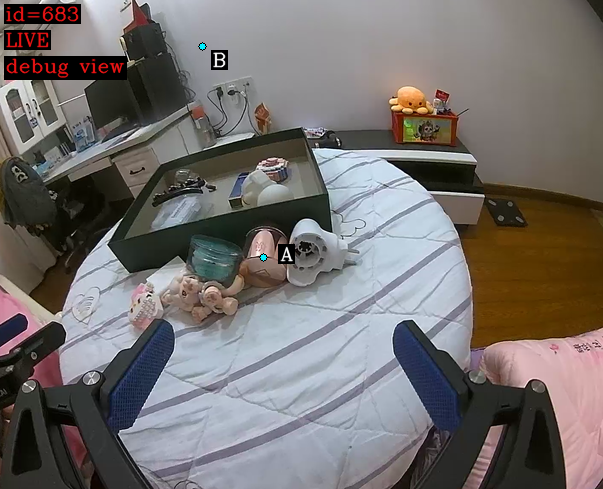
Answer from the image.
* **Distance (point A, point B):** 1472 mm
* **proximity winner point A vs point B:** Point A
